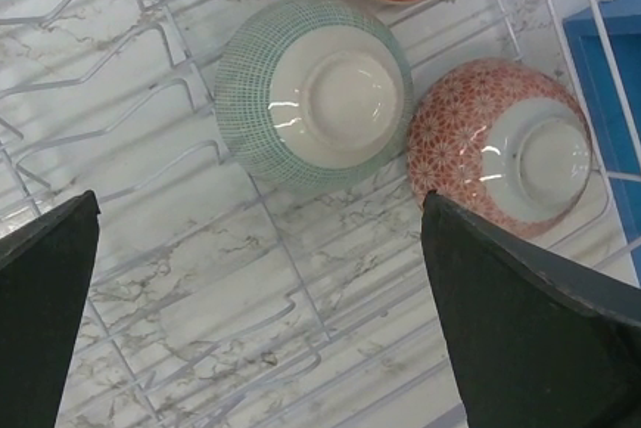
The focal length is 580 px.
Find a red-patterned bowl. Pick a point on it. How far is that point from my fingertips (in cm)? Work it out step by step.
Where the fingertips would meet: pixel (258, 213), depth: about 14.9 cm
Red-patterned bowl: pixel (498, 135), depth: about 30.3 cm
Ahead = object depth - fingertip depth = 30.3 - 14.9 = 15.4 cm
Right of the fingertips: about 12.5 cm
Down from the fingertips: about -2.0 cm
Straight-line distance = sqrt(ahead^2 + right^2 + down^2) = sqrt(15.4^2 + 12.5^2 + (-2.0)^2) = 19.9 cm
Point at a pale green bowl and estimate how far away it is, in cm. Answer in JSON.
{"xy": [254, 53], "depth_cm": 28.6}
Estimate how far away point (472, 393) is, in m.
0.116
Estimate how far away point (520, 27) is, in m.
0.384
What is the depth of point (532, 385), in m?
0.090
